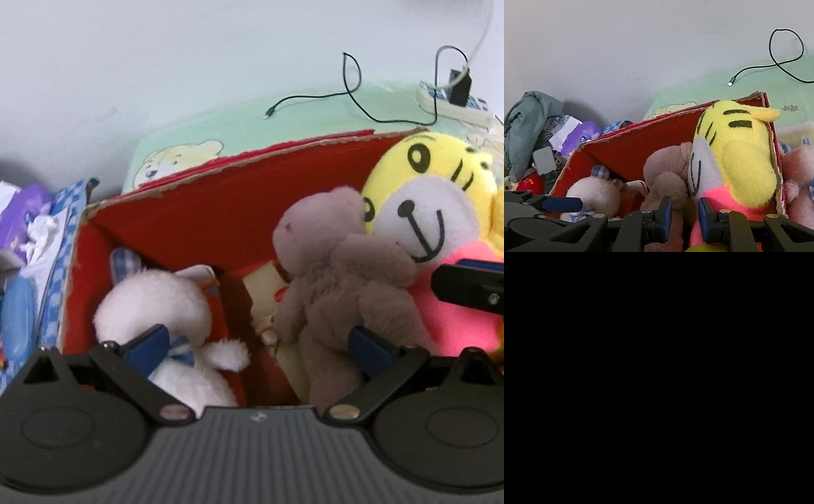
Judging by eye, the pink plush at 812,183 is 0.173 m from the camera.
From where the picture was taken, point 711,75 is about 0.631 m away.
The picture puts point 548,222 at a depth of 0.138 m.
